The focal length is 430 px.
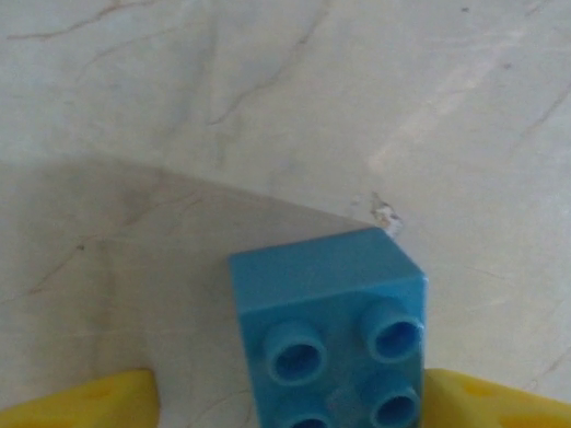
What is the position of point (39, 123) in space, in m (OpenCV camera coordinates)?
(-0.039, -0.014, 0.067)

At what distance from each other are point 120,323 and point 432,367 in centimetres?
7.4

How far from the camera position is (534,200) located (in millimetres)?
91

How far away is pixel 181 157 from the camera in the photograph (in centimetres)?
7.4

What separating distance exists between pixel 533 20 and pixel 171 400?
0.104 meters

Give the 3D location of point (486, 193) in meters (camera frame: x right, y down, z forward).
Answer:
(0.041, -0.004, 0.088)

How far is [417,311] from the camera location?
0.235ft

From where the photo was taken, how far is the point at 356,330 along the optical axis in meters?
0.071

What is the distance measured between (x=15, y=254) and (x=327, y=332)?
0.056 meters

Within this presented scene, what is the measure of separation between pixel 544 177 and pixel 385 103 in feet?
0.132

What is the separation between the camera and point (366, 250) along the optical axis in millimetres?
79

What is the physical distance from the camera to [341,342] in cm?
7.1

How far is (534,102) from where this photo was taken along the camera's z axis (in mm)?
83

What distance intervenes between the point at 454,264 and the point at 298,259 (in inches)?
1.50

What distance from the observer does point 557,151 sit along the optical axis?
0.088 meters

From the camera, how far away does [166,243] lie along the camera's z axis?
3.12 inches

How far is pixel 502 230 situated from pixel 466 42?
0.041 meters

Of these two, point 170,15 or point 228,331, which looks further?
point 228,331

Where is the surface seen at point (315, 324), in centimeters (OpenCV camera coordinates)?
(0.5, 1.8, 6.9)

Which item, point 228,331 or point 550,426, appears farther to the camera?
point 228,331
